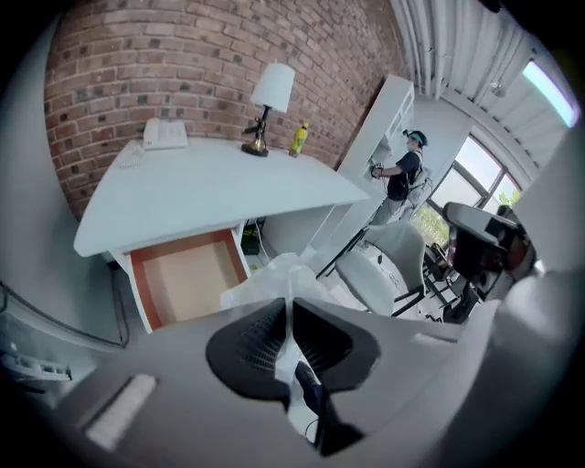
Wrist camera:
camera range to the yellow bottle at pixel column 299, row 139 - 73 centimetres
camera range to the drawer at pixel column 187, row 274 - 35 centimetres
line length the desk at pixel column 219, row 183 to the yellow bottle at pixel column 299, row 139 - 64 centimetres
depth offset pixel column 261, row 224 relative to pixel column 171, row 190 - 102 centimetres
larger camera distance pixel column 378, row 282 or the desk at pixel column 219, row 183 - Pixel column 378, row 282
